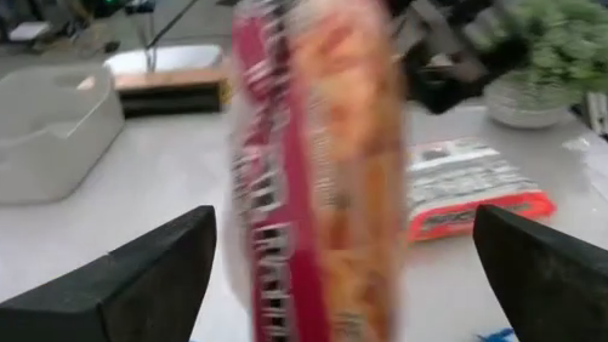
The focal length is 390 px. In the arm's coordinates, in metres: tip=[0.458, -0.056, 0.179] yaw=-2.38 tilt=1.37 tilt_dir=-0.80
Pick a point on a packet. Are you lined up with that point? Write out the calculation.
Packet: pixel (318, 85)
Where the gripper would land if lowered straight down: (349, 229)
Offset right in the picture ≈ -0.006 m
Offset up in the picture ≈ -0.004 m
Picture right, in the arm's axes = (cos(yaw), sin(yaw)) = (cos(-2.38), sin(-2.38)) = (-0.724, -0.690)
Picture up, in the arm's axes = (-sin(yaw), cos(yaw)) = (0.690, -0.724)
Move = offset right × picture right + offset up × picture up = -0.006 × (-0.724, -0.690) + (-0.004) × (0.690, -0.724) = (0.002, 0.007) m
Target = tip + move = (0.458, -0.056) + (0.002, 0.007) = (0.460, -0.049) m
Length of the move = √(0.002² + 0.007²) = 0.007 m
Lined up (within 0.02 m)? 0.007 < 0.02, so yes
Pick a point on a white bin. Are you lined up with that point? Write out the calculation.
White bin: pixel (13, 146)
Where the gripper would land if lowered straight down: (349, 229)
Offset right in the picture ≈ -0.301 m
Offset up in the picture ≈ 0.238 m
Picture right, in the arm's axes = (cos(yaw), sin(yaw)) = (cos(-2.38), sin(-2.38)) = (-0.724, -0.690)
Picture up, in the arm's axes = (-sin(yaw), cos(yaw)) = (0.690, -0.724)
Move = offset right × picture right + offset up × picture up = -0.301 × (-0.724, -0.690) + 0.238 × (0.690, -0.724) = (0.382, 0.035) m
Target = tip + move = (0.458, -0.056) + (0.382, 0.035) = (0.840, -0.021) m
Length of the move = √(0.382² + 0.035²) = 0.384 m
Lined up (within 0.02 m)? 0.384 ≥ 0.02, so no
